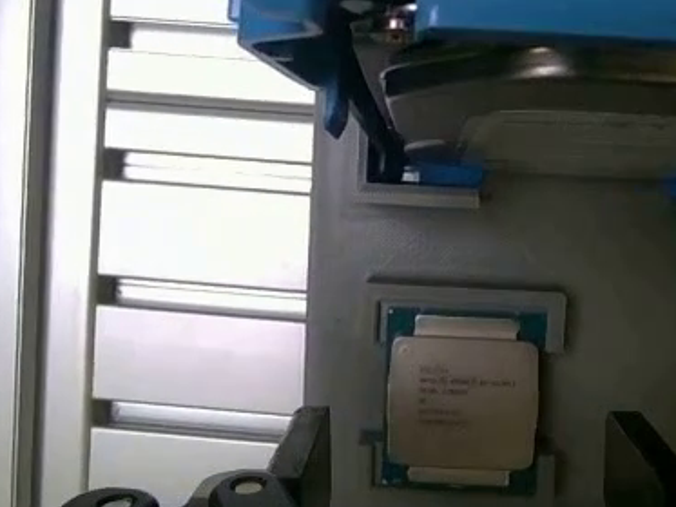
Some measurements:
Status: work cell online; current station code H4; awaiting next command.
Q: Give me the range from the camera to the cpu near (463, 397).
A: 20.0 cm
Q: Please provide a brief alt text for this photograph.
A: A computer processor rests in a grey fixture beside a slatted metal surface, with blue equipment above it.
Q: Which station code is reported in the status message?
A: The reported station code is H4.
Q: Say the depth of the spot at pixel (352, 480).
A: 21.8 cm
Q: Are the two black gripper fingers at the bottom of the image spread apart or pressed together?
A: Spread apart
Q: Please tell me the depth of the spot at pixel (604, 348) as seen from the camera.
A: 20.7 cm
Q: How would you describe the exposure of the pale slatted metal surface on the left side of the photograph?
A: The slatted metal surface is very bright, with parts of it washed out by glare.
Q: Estimate the distance from the camera to the spot at pixel (118, 66).
A: 22.5 cm
